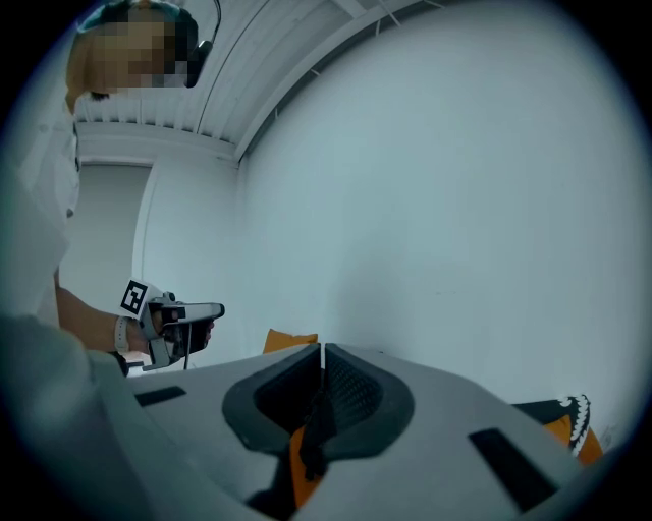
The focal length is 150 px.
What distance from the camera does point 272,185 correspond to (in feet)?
3.448

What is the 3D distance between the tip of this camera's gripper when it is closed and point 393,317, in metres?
0.450

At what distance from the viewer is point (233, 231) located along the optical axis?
143.9 cm

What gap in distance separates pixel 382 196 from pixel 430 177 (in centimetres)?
17.3

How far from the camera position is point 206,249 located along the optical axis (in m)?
1.235

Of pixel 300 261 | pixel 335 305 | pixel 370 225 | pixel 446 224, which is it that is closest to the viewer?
pixel 446 224

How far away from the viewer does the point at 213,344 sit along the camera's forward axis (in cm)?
111.8

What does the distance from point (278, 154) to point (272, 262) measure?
0.850 metres

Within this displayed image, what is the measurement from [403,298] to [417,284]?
6.2 cm

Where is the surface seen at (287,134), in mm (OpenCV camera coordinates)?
(-300, -979, 976)

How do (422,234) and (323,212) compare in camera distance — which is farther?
(323,212)

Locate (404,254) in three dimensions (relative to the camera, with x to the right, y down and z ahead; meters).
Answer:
(0.248, -0.019, 0.454)

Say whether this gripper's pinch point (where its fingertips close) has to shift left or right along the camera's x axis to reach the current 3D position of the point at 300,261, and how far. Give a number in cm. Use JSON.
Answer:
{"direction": "left", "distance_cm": 13.2}

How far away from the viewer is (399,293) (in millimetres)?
460

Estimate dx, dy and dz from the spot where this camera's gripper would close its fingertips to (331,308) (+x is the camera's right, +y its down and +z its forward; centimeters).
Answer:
(2.9, 15.6, 54.3)

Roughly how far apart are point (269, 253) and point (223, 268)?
685 mm

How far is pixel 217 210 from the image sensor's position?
52.91 inches

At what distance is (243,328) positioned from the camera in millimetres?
1318

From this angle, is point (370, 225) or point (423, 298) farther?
point (370, 225)

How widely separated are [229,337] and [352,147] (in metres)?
1.741

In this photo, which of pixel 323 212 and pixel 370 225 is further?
pixel 323 212

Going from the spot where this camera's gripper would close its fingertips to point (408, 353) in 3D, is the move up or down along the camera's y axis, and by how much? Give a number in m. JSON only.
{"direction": "down", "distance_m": 0.251}

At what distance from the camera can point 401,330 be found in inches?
17.53

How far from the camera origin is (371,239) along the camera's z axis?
53.8cm

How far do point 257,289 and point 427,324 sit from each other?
111.6cm

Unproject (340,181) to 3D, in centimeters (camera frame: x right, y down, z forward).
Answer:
(6.3, -35.4, 63.7)

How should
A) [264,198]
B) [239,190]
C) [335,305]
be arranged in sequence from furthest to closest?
[239,190]
[264,198]
[335,305]
